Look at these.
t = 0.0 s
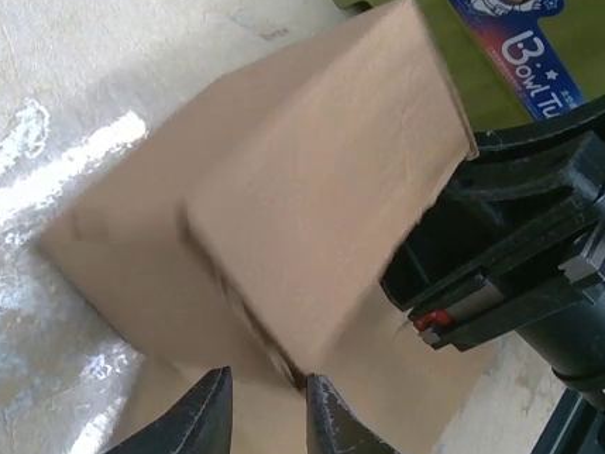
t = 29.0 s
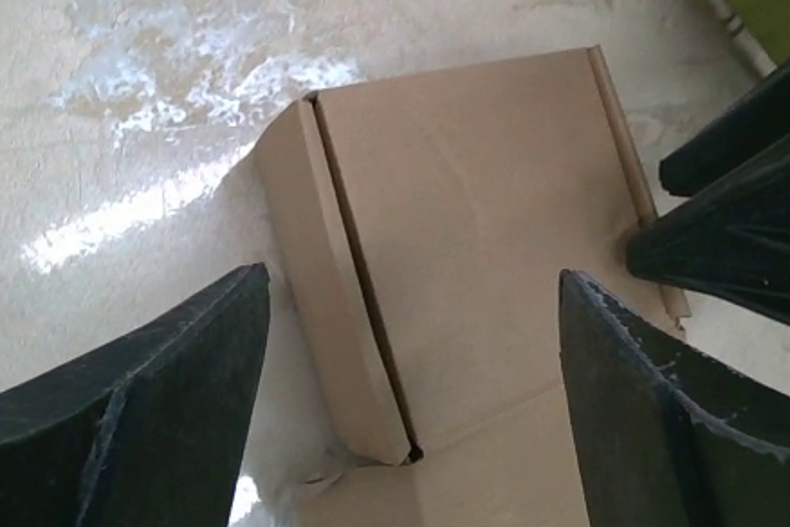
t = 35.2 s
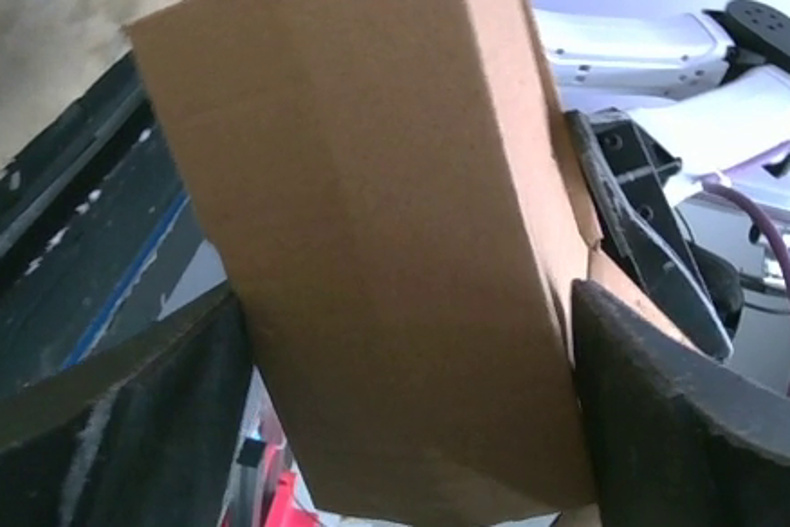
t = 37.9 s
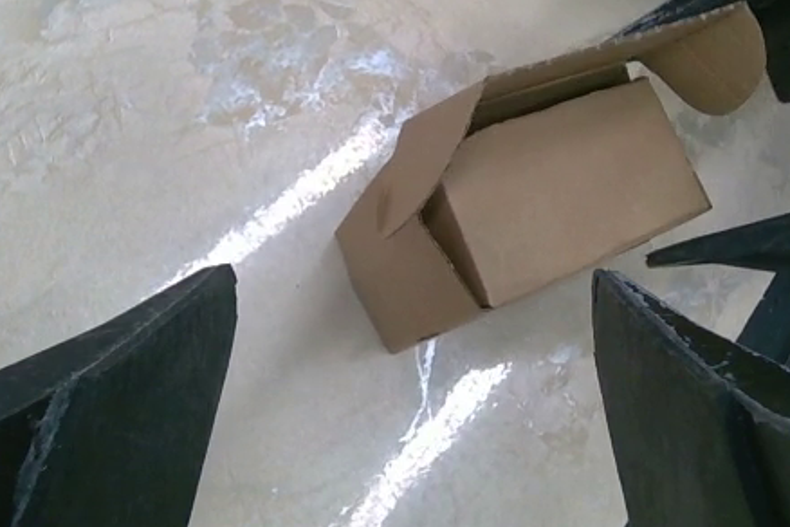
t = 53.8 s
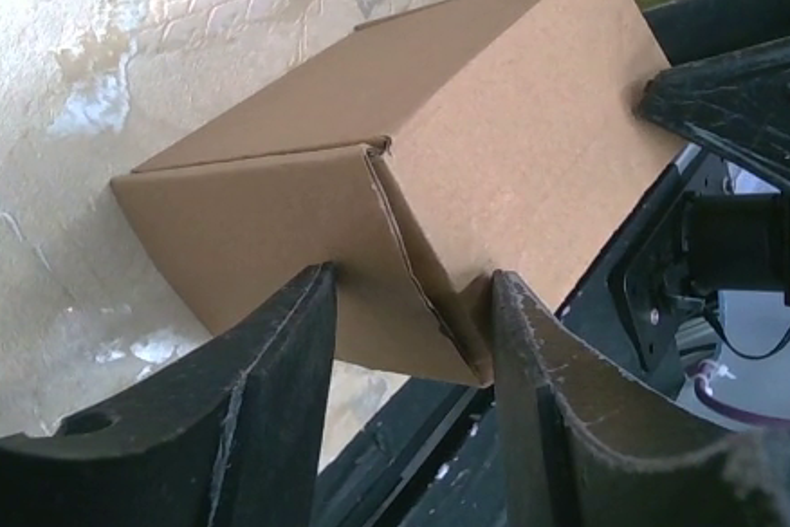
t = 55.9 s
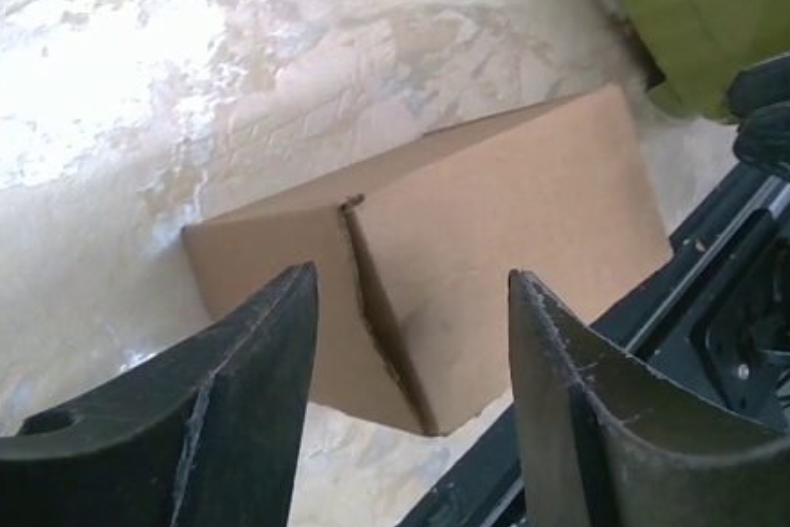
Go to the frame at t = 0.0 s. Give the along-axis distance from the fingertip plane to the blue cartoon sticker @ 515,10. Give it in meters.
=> 0.163 meters
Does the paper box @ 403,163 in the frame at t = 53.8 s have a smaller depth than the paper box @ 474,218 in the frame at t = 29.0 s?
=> yes
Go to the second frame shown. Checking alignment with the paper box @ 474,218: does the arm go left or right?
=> right
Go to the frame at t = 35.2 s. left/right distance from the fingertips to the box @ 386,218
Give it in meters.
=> 0.002 meters left
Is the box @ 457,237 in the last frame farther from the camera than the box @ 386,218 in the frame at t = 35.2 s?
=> yes
